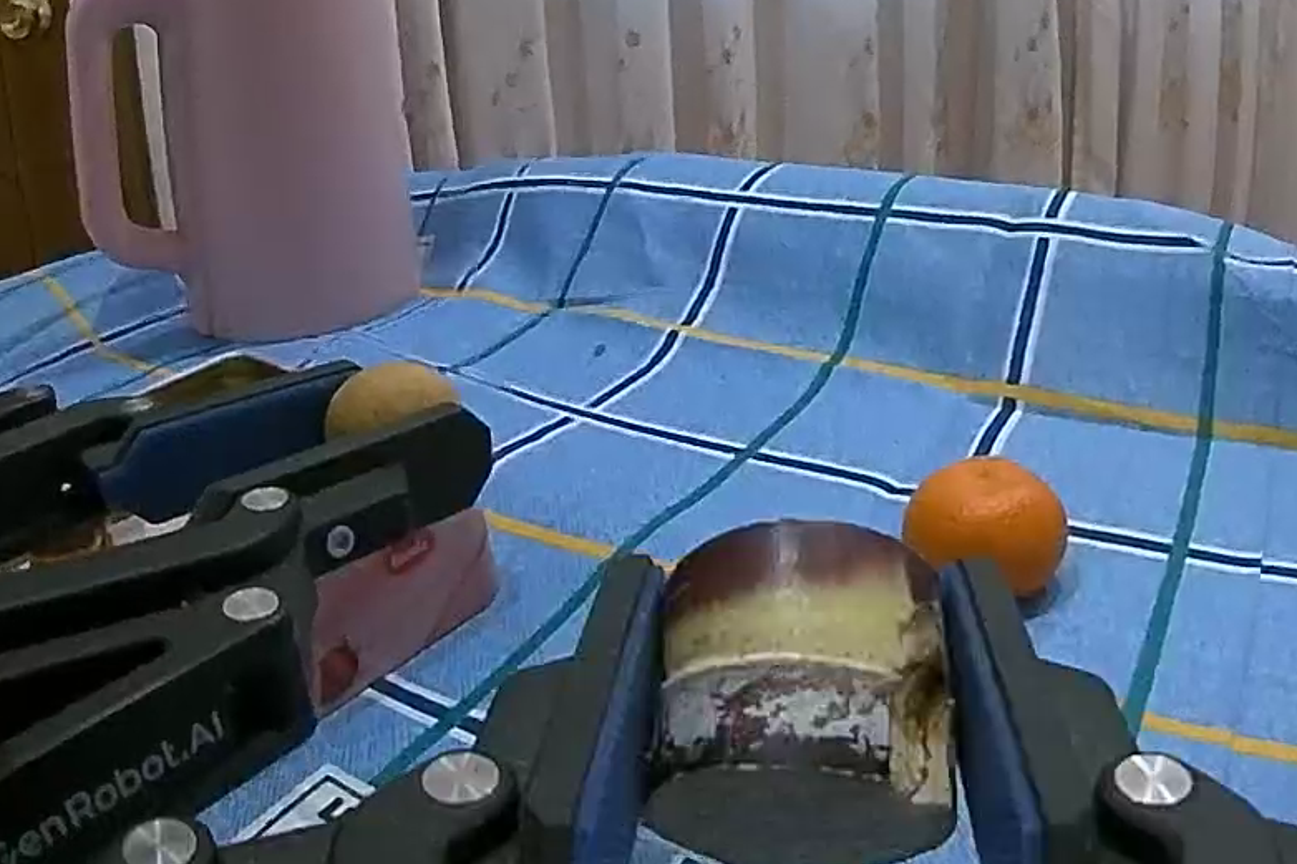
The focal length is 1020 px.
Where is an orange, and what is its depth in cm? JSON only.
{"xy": [981, 508], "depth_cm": 27.3}
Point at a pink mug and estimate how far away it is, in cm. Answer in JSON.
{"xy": [289, 237], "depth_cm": 47.8}
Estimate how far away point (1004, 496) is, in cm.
27.5
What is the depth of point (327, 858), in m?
0.070
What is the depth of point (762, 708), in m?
0.094
